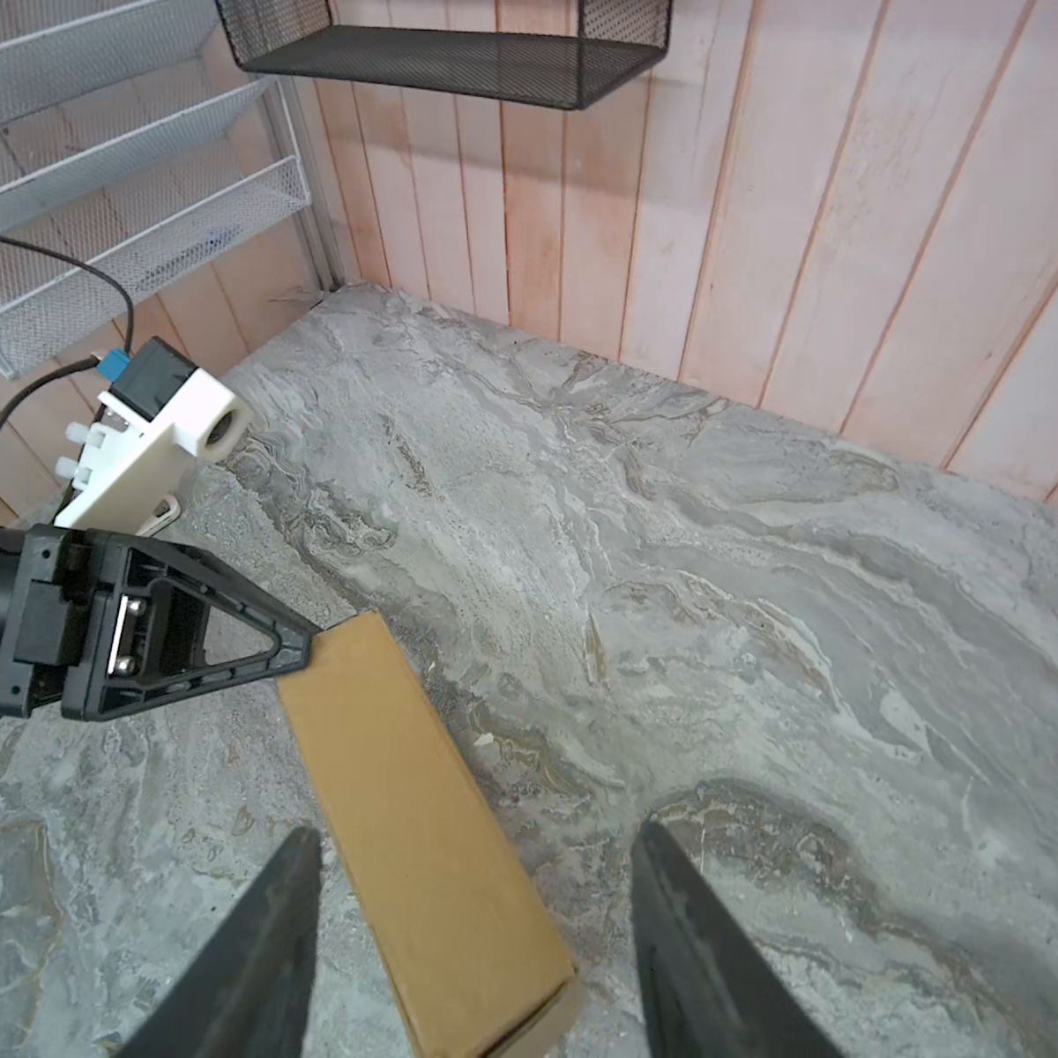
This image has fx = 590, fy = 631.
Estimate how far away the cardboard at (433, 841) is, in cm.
19.3
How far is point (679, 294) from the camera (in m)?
0.55
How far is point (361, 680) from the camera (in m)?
0.24
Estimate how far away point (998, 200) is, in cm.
37.7
